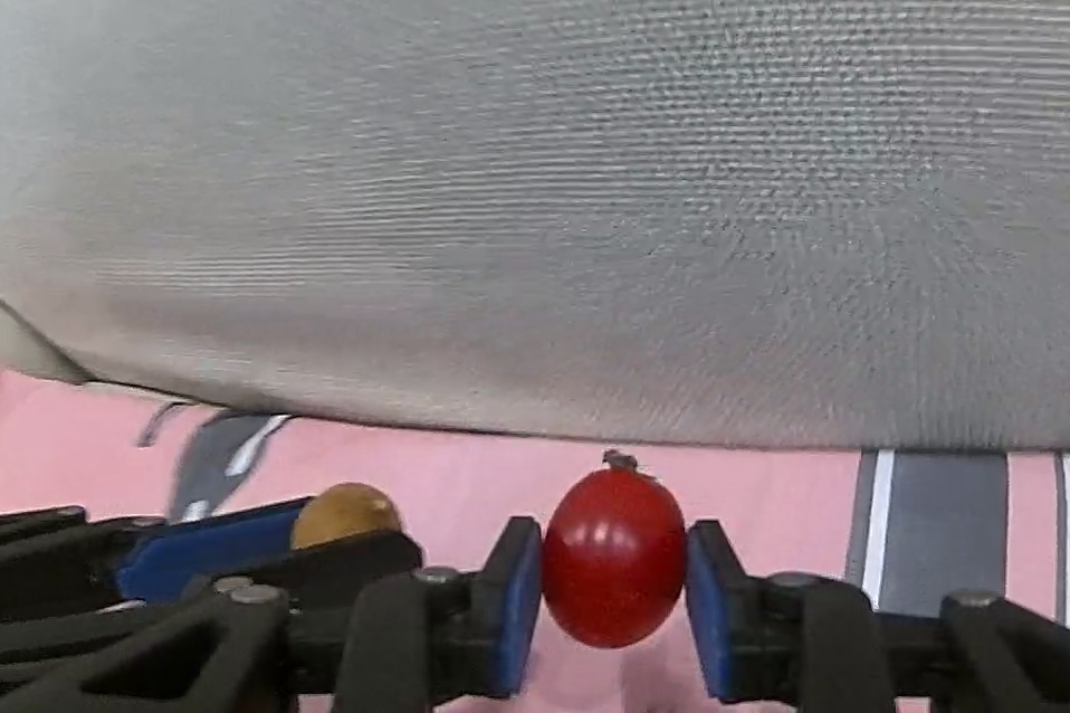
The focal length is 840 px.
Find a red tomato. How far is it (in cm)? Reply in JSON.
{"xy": [613, 557], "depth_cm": 13.6}
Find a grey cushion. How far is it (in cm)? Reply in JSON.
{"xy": [742, 37], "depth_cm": 16.4}
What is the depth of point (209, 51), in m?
0.210
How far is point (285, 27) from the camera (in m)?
0.197
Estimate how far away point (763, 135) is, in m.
0.177
